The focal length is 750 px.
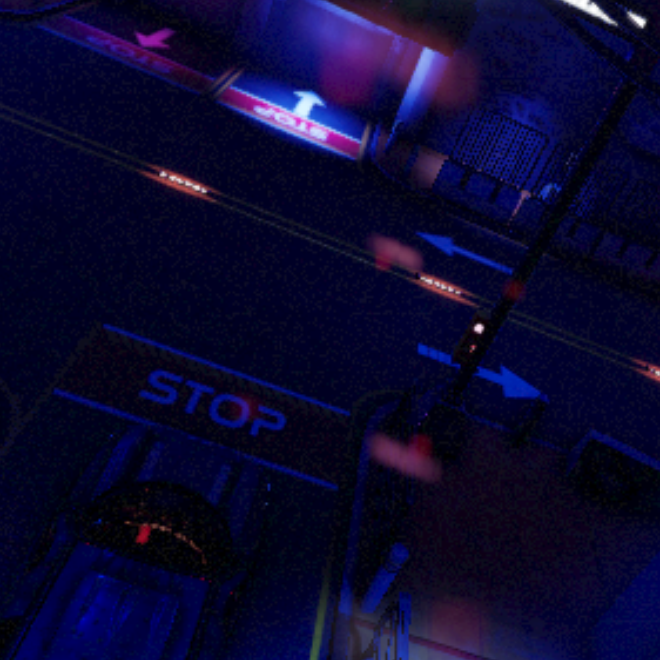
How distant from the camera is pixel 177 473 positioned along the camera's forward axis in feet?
27.9

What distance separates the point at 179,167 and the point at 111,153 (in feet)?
4.89

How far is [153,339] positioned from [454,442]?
5077mm

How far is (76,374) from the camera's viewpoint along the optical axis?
36.2 feet

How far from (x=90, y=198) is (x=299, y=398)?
6201mm

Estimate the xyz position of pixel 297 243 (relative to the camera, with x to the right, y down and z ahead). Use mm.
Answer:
(-657, -1902, 16748)

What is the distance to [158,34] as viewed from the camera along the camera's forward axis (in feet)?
82.8

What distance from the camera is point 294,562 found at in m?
9.58

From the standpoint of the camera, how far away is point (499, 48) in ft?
77.5

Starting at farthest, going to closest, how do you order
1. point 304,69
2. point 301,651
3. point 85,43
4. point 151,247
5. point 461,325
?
point 304,69 > point 85,43 > point 461,325 > point 151,247 > point 301,651

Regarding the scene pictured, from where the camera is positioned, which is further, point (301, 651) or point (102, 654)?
point (301, 651)

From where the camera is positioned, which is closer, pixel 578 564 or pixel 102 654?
pixel 102 654

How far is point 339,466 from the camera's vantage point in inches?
446

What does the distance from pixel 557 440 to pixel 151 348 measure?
7.59 metres

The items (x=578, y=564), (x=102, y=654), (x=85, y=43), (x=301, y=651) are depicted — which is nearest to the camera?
(x=102, y=654)

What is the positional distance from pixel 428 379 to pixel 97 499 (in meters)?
7.65

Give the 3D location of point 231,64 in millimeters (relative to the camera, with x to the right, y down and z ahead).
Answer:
(-3157, -8787, 25505)

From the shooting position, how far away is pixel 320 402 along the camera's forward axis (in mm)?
12418

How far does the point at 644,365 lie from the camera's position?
59.5 ft

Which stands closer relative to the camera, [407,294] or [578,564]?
[578,564]

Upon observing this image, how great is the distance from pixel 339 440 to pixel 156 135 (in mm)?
10365

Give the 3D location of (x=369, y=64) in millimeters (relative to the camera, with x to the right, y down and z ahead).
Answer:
(1524, -9418, 26855)

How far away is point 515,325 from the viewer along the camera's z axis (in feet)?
56.9
